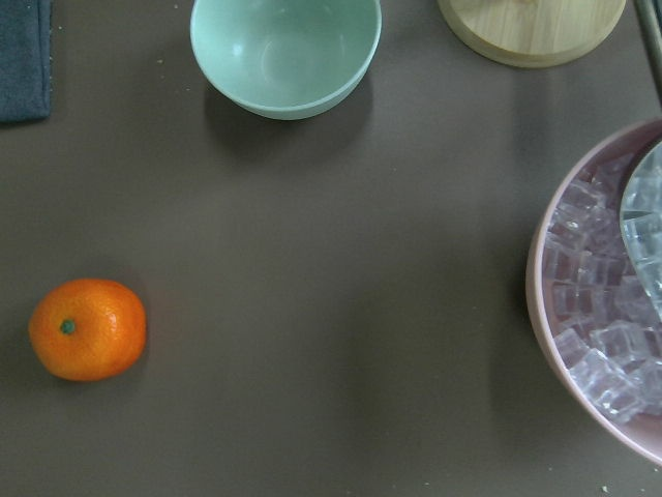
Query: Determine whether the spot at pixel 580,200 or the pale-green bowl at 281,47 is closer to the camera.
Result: the spot at pixel 580,200
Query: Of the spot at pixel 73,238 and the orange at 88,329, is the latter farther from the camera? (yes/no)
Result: no
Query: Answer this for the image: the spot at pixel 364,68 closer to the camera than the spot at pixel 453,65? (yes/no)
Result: yes
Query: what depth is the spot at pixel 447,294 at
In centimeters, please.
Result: around 35.6cm
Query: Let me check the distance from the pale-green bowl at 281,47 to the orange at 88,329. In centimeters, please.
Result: around 25.8cm
